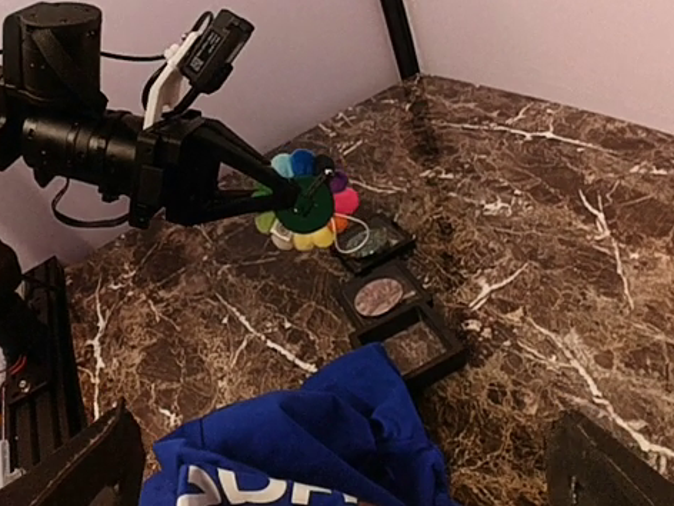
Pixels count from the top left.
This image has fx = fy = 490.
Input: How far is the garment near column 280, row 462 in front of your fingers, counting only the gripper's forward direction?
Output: About 8.0 centimeters
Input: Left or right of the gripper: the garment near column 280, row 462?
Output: Left
